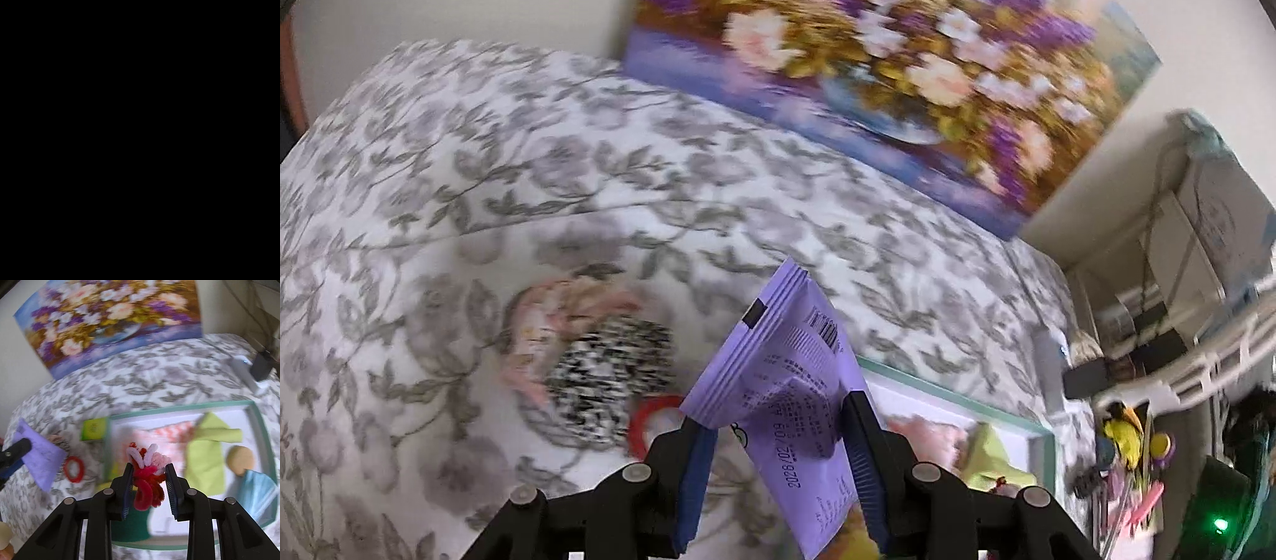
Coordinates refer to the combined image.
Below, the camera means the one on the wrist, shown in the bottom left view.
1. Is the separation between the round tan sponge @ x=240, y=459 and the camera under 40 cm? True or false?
true
